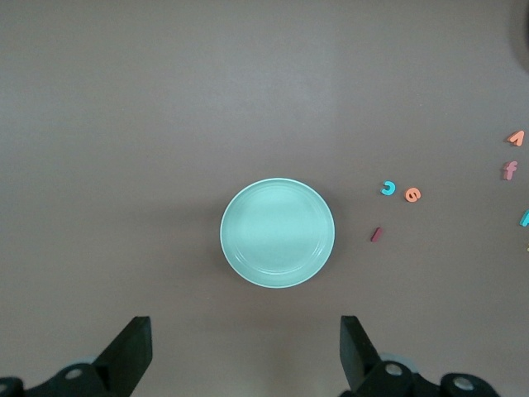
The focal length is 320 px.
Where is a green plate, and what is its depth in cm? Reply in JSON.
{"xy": [278, 223], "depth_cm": 57.0}
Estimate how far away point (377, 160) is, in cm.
55.6
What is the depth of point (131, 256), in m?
0.58
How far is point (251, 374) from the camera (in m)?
0.63
